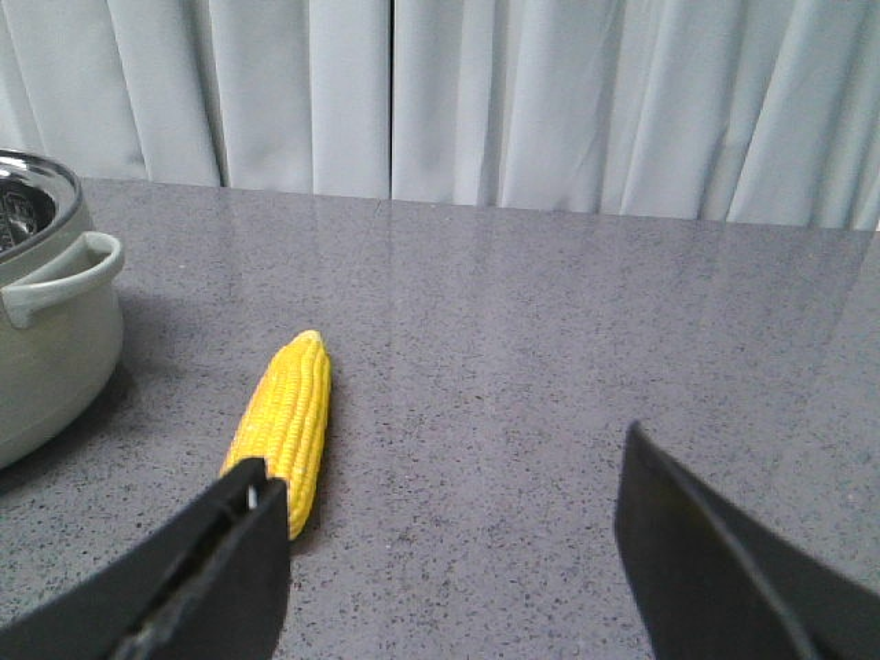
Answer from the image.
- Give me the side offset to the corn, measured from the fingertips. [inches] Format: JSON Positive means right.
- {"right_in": -3.6}
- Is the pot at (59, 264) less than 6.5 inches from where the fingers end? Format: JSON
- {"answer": false}
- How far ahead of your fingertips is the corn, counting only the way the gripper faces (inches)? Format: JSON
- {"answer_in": 9.2}
